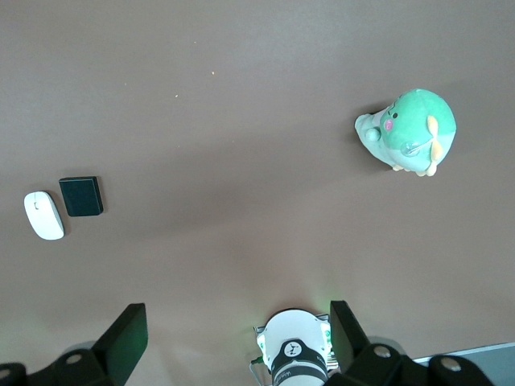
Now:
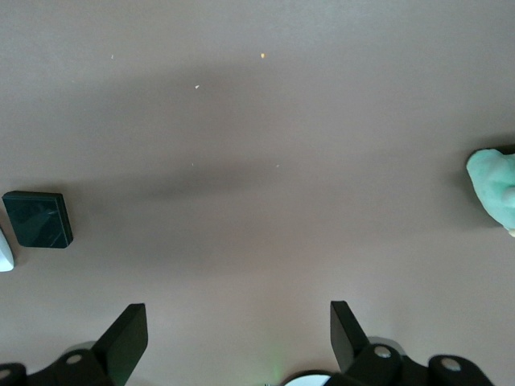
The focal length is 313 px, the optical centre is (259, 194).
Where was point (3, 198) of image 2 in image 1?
[59, 182]
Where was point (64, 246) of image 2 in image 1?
[98, 213]
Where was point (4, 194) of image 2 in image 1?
[59, 179]
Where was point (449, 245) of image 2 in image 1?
[362, 187]
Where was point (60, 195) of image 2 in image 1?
[95, 177]
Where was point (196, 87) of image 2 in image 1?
[176, 96]
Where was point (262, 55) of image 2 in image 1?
[213, 73]
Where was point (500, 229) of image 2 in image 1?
[394, 171]
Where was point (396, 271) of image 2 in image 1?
[330, 212]
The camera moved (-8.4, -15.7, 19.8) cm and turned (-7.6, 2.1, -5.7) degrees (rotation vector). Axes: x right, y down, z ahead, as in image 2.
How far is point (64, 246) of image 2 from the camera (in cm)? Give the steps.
Match in image 1: (98, 213)
Lens distortion: small
With the camera's turn undone = (98, 213) rotated by (7.6, -2.1, 5.7) degrees = (83, 154)
Disparity in y = 154 − 246 = -92 px
Pixels from centre = 154 − 194 = -40 px
Depth = (focal length × move down − pixels from centre × move ahead) / disparity = (313 × (-15.7) − (-40) × 19.8) / (-92) = (-4914.1 − (-792)) / (-92) = -4122.1 / (-92) = 44.8 cm
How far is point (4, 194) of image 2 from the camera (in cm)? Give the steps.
Match in image 1: (59, 179)
Lens distortion: small
With the camera's turn undone = (59, 179) rotated by (7.6, -2.1, 5.7) degrees = (43, 115)
Disparity in y = 115 − 194 = -79 px
Pixels from centre = 115 − 194 = -79 px
Depth = (focal length × move down − pixels from centre × move ahead) / disparity = (313 × (-15.7) − (-79) × 19.8) / (-79) = (-4914.1 − (-1564.2)) / (-79) = -3349.9 / (-79) = 42.4 cm
